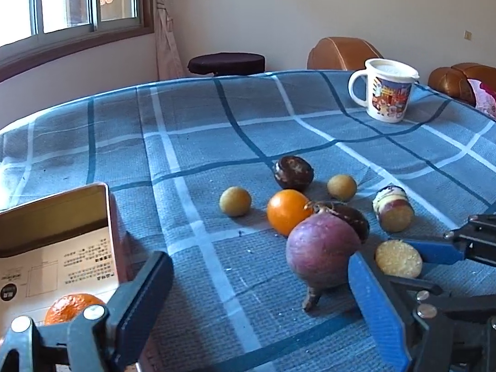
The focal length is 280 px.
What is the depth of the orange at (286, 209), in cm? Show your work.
Physical size ≈ 3.5 cm
Edge pixels: (270, 225), (303, 195)
Apparent size = √((303 − 270)² + (225 − 195)²) = 45 px
Distance = focal length × physical size / apparent size = 280 × 3.5 / 45 = 21.8 cm
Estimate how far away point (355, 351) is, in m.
0.137
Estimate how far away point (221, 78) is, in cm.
44.5
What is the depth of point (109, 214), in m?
0.168
